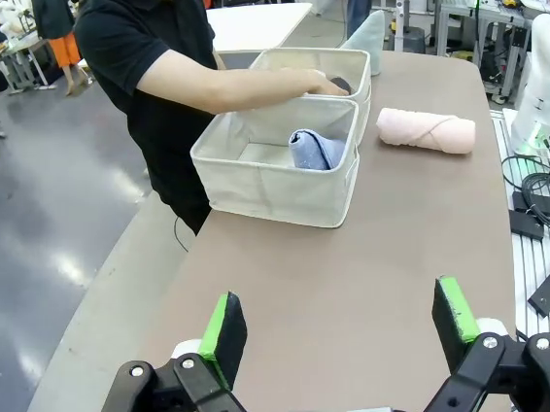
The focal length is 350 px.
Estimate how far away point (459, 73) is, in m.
0.98
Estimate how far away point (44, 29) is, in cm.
275.8
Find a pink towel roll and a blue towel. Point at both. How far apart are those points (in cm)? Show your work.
Pink towel roll: pixel (450, 134), depth ≈ 70.4 cm
Blue towel: pixel (314, 152), depth ≈ 56.0 cm
Difference across the image ≈ 30.7 cm
Depth difference = 70.4 − 56.0 = 14.4 cm
Total distance = √(difference across the image² + depth difference²) = √(30.7² + 14.4²) = 33.9 cm
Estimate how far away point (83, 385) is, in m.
1.24
